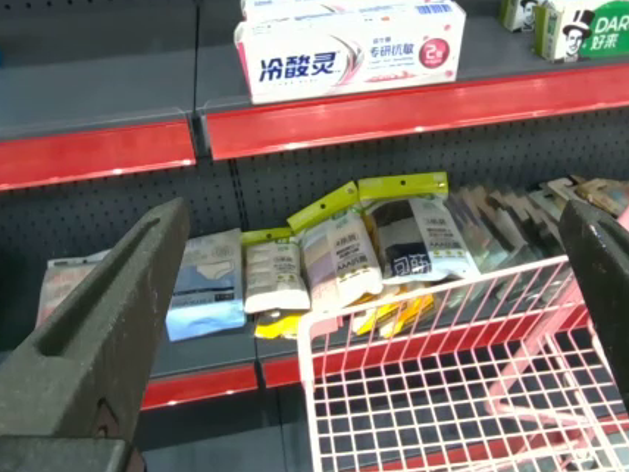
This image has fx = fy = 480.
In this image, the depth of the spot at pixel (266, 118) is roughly 425 mm.
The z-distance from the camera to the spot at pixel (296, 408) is 1055 mm.
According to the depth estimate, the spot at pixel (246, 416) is 1050 mm from the camera.
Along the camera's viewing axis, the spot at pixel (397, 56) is 416 mm out.
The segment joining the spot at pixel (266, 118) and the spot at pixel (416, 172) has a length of 516 mm.
